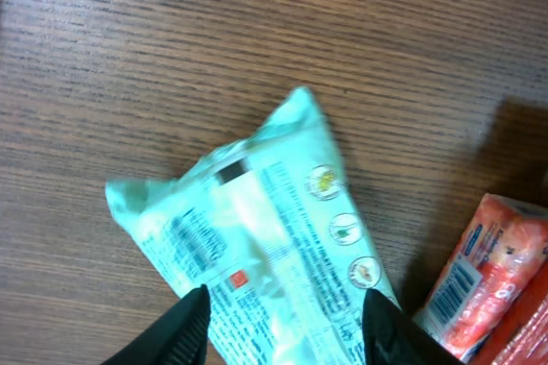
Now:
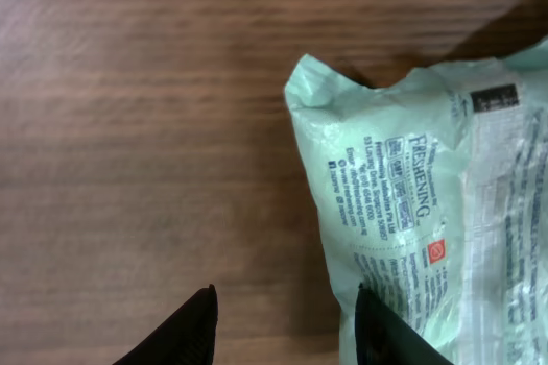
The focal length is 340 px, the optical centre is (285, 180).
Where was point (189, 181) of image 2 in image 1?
hidden
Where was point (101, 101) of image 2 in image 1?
[145, 131]
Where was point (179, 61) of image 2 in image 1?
[204, 115]
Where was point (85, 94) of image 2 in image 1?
[134, 124]
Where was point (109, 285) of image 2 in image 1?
[118, 259]
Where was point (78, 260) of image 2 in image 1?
[100, 236]
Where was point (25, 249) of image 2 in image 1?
[64, 220]
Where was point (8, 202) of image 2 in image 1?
[61, 185]
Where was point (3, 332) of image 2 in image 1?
[32, 277]
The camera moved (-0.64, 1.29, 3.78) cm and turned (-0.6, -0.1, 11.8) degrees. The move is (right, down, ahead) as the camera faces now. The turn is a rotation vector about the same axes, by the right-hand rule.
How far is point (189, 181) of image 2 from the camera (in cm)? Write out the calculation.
In image 1: hidden, so can't triangulate
Estimated depth: about 10.3 cm
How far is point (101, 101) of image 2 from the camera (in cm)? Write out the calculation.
In image 1: (145, 131)
Lens distortion: small
Corrected for the turn = (145, 131) rotated by (0.6, 0.1, -11.8) degrees = (138, 157)
Parallax in y = 157 - 101 = 56 px
Pixels from centre = 157 - 180 = -23 px
Depth = (focal length * move down - pixels from centre * move ahead) / parallax = (340 * 1.29 - (-23) * 3.78) / 56 = (438.6 - (-86.94)) / 56 = 525.54 / 56 = 9.4 cm
